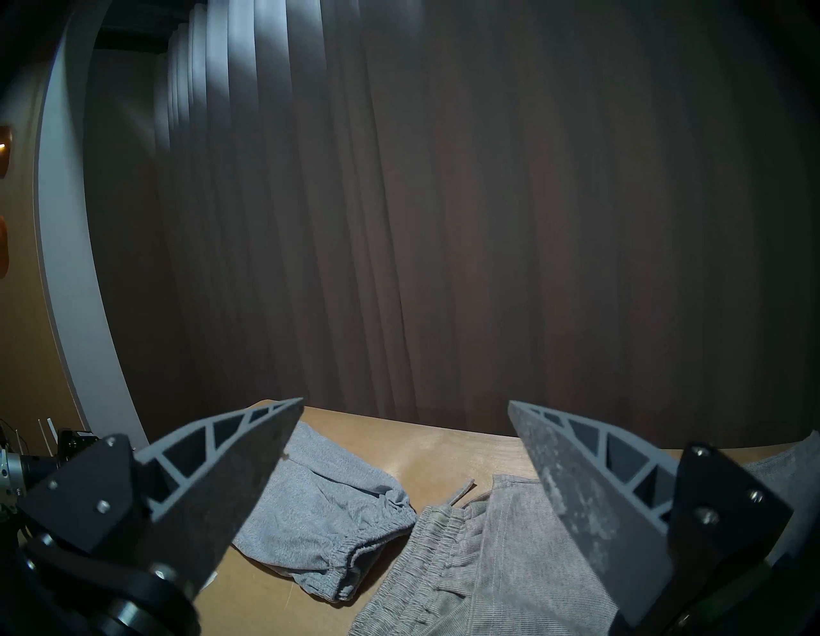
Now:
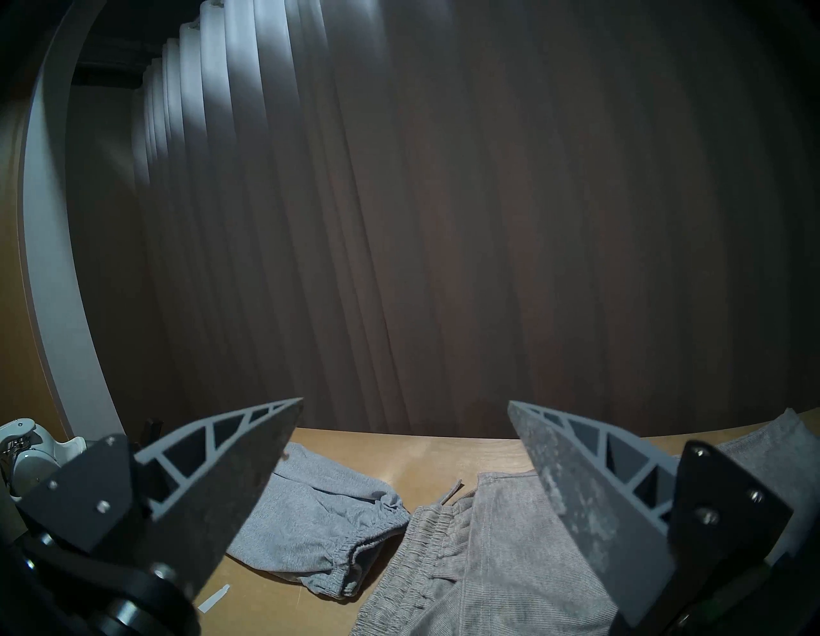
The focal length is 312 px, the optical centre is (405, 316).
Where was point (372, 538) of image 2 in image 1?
[373, 540]
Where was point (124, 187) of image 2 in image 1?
[144, 152]
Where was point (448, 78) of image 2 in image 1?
[485, 51]
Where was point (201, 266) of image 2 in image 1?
[217, 234]
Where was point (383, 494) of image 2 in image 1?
[389, 489]
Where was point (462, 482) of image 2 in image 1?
[474, 482]
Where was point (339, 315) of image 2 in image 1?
[354, 293]
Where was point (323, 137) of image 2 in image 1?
[349, 106]
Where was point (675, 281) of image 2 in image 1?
[709, 285]
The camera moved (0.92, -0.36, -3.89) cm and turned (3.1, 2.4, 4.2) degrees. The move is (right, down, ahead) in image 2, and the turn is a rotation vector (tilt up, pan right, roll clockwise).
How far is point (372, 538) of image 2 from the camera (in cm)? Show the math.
In image 1: (373, 540)
Lens distortion: too large to triangulate
Depth ≈ 28.8 cm
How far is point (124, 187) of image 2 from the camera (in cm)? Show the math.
In image 1: (144, 152)
Lens distortion: too large to triangulate
Depth ≈ 176.1 cm
